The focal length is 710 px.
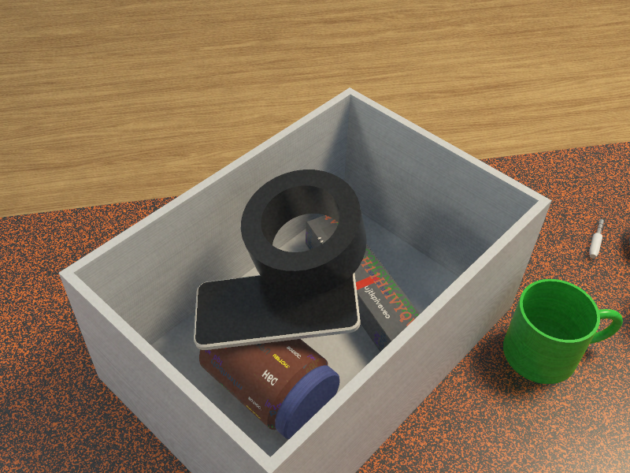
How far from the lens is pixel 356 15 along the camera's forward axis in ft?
8.564

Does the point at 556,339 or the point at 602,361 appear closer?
the point at 556,339

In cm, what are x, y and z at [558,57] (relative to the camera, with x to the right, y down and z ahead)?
(84.6, -61.9, 245.0)

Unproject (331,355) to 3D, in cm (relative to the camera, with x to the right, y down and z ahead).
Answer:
(1.8, 12.7, 75.4)

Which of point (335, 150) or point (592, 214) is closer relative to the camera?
point (335, 150)

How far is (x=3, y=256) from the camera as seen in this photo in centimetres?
84.0

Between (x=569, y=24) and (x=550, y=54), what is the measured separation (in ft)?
0.759

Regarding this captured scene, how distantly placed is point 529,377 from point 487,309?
3.47 inches

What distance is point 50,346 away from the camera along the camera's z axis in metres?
0.757

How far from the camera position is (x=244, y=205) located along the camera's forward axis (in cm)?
75.0

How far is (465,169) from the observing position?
72.8 centimetres

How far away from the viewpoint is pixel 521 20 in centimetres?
261.5

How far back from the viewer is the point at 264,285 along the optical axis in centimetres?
69.0

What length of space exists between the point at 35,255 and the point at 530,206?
0.569m

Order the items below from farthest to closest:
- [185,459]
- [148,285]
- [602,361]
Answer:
[602,361]
[148,285]
[185,459]

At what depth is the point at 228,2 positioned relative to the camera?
2.651 m

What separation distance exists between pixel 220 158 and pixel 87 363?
1358 mm
